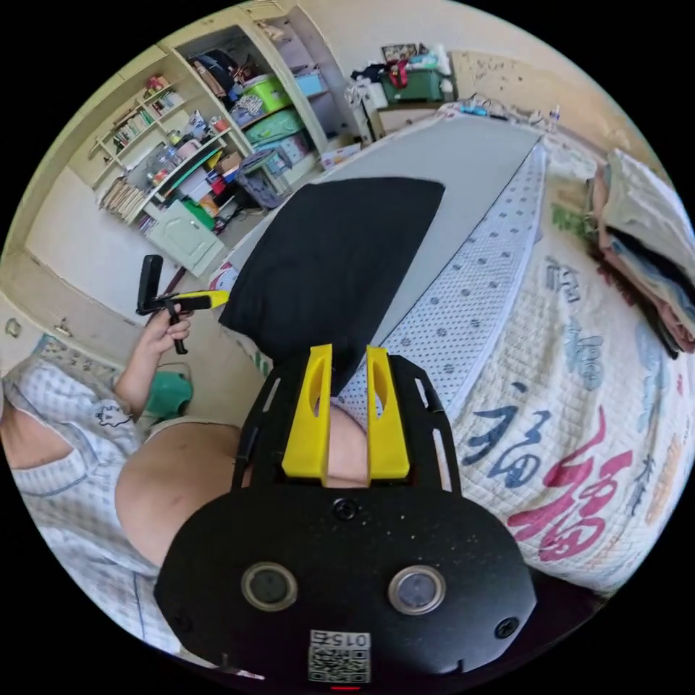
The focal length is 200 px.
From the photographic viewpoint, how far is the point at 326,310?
26.9 centimetres

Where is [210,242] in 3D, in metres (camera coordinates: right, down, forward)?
(-1.435, -1.154, 1.650)

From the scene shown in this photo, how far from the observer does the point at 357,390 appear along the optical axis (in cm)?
24.6

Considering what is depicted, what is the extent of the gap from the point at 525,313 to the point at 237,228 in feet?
8.54

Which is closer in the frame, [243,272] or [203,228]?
[243,272]

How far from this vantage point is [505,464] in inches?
6.45

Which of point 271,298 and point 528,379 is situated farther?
point 271,298

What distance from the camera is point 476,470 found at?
0.17 metres

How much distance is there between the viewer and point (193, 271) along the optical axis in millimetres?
1698

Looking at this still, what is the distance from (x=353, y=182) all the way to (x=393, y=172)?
0.13 metres

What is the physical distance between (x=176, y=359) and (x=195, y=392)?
53.9cm

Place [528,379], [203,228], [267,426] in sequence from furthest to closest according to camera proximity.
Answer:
[203,228]
[528,379]
[267,426]

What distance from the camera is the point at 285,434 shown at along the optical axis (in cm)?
7.0

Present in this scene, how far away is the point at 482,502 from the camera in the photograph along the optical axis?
16.3 cm

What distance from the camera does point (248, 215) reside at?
6.142 feet

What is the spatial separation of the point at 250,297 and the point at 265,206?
1.96m

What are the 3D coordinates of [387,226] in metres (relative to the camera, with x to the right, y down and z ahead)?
(0.062, -0.206, 0.289)

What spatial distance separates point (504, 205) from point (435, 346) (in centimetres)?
34.0

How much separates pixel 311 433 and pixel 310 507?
29 mm

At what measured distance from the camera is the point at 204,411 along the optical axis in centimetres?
114.8

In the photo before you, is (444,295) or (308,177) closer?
(444,295)

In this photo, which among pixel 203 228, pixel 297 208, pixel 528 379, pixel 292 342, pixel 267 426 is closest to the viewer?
pixel 267 426

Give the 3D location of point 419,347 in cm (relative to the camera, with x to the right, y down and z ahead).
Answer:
(8.2, -0.8, 23.0)
